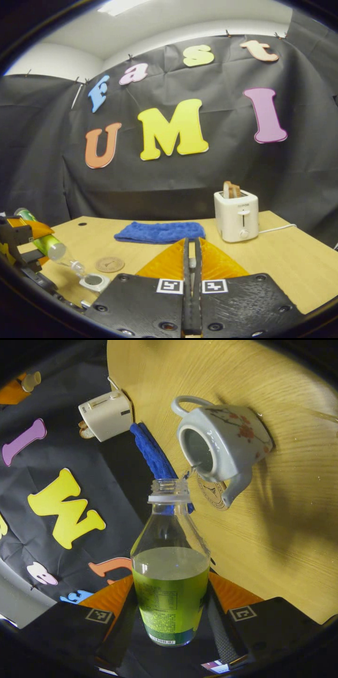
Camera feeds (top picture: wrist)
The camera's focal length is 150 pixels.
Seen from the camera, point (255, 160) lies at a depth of 55 centimetres.
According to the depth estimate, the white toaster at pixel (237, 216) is 37 centimetres from the camera.
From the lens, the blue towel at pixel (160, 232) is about 53 centimetres away.
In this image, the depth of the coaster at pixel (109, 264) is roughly 33 centimetres.
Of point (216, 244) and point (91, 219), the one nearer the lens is point (216, 244).
